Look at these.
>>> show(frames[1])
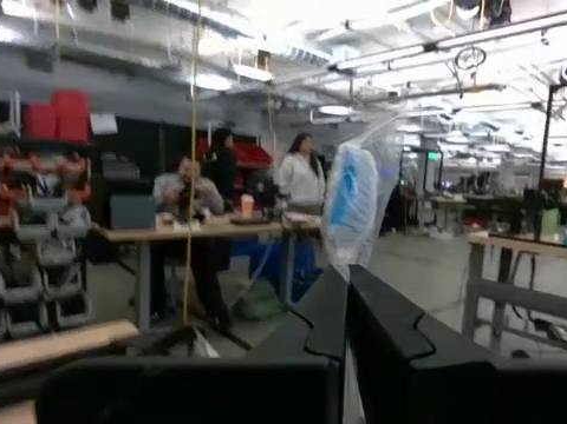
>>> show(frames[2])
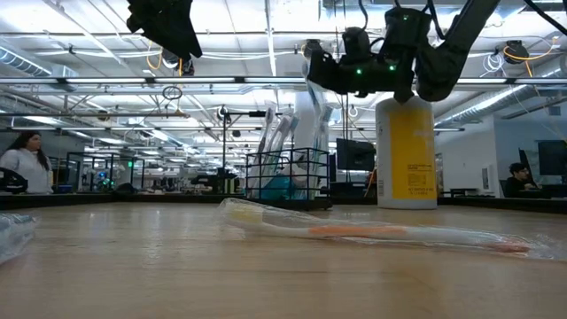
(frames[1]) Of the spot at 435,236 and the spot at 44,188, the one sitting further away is the spot at 435,236.
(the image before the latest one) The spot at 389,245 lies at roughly 5.3 meters from the camera.
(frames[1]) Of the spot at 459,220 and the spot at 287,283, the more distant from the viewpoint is the spot at 459,220.
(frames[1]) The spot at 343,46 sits 4.7 meters from the camera.
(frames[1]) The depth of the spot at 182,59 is 4.6 meters.
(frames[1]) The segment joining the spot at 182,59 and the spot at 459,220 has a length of 4.1 meters.
